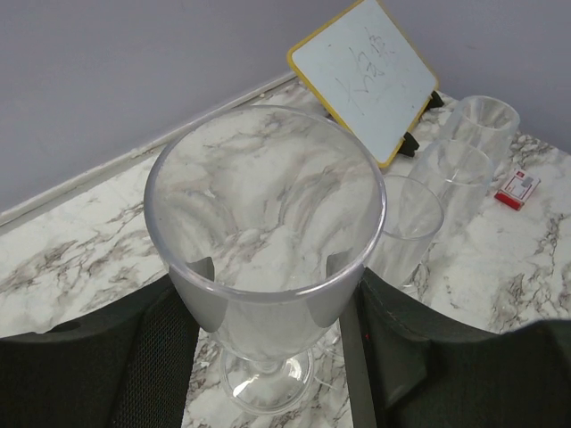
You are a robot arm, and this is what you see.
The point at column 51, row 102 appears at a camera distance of 42.9 centimeters.
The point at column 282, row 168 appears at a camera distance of 10.7 centimeters.
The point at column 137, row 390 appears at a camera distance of 7.6 centimeters.
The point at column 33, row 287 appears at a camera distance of 39.3 centimeters.
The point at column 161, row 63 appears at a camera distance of 50.6 centimeters.
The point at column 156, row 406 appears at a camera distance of 8.7 centimeters.
